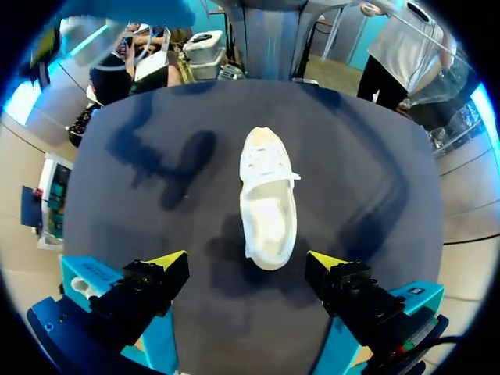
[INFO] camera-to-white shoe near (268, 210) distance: 260 millimetres
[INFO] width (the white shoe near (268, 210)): 84 millimetres
